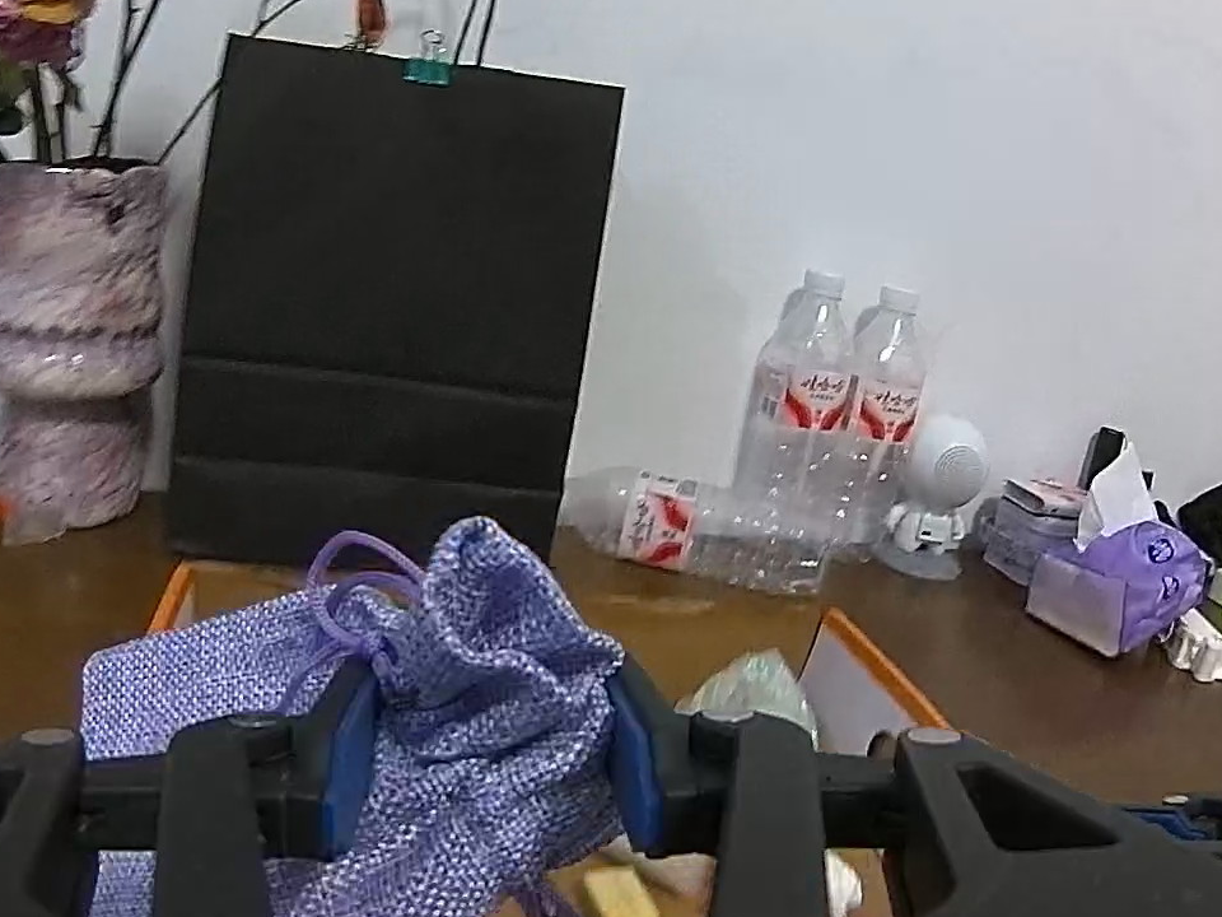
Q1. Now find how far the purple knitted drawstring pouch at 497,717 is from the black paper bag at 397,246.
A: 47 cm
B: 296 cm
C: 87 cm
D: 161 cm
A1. A: 47 cm

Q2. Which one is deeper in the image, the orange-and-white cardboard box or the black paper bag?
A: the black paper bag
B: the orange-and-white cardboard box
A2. A: the black paper bag

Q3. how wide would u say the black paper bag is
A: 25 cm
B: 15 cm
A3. A: 25 cm

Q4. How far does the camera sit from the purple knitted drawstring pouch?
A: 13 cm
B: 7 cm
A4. A: 13 cm

